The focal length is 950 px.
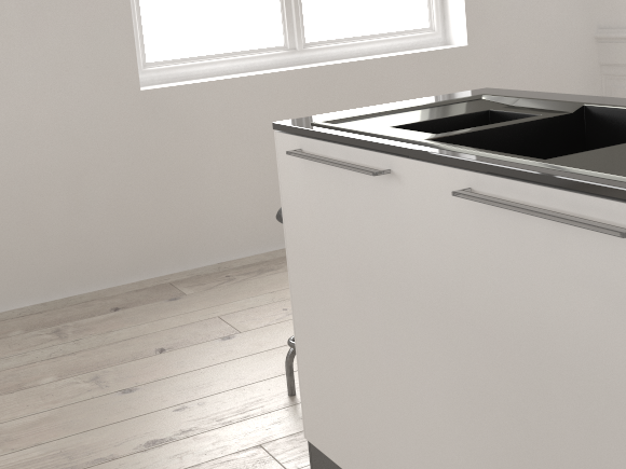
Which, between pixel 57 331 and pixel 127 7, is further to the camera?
pixel 127 7

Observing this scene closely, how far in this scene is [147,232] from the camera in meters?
4.20

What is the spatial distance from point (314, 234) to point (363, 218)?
234 mm

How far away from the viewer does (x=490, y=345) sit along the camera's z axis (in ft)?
5.37

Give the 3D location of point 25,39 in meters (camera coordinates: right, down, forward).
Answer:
(-1.17, -0.79, 3.79)

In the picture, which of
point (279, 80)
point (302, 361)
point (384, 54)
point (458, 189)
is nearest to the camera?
point (458, 189)

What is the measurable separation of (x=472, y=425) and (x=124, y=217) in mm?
2664

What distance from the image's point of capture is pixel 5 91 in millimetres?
3793

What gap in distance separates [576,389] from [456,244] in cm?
32

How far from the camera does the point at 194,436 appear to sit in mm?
2710

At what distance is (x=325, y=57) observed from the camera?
4.65m

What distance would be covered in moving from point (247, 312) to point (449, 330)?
2.00m

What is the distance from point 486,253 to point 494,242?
0.03 meters

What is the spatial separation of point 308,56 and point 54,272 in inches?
62.3

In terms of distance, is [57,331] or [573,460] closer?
[573,460]

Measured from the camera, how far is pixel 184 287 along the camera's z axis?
405 centimetres

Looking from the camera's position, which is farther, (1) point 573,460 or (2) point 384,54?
(2) point 384,54

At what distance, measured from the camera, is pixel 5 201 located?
3881 mm

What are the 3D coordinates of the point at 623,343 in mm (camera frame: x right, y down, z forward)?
(425, 146, 1358)

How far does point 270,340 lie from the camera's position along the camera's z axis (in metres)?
3.37

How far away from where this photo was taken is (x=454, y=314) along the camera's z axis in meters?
1.71

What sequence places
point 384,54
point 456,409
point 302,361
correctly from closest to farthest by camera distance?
point 456,409
point 302,361
point 384,54

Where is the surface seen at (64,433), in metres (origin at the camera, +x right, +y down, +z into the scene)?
(-0.71, 0.57, 2.79)
